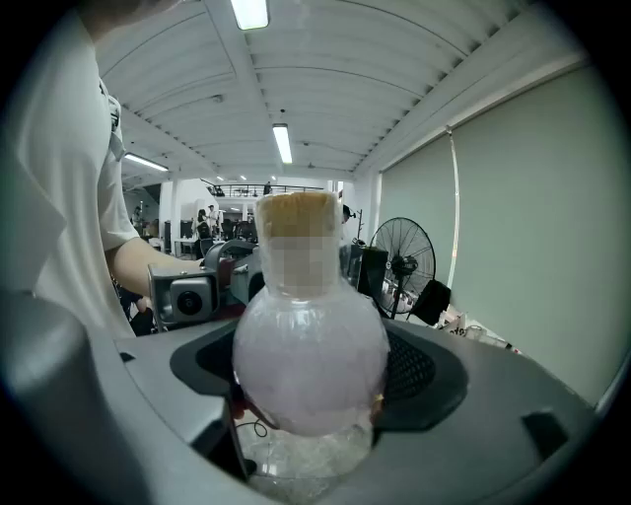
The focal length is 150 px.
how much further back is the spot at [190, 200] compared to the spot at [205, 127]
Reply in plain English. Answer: The spot at [190, 200] sits 8.1 ft further back.
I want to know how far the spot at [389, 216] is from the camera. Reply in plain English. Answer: Close to 8.5 ft.
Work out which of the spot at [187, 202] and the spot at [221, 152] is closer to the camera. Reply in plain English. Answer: The spot at [221, 152], it seems.
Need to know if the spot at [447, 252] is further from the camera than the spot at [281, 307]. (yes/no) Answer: Yes
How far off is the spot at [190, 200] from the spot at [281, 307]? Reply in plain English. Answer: Roughly 20.9 ft.
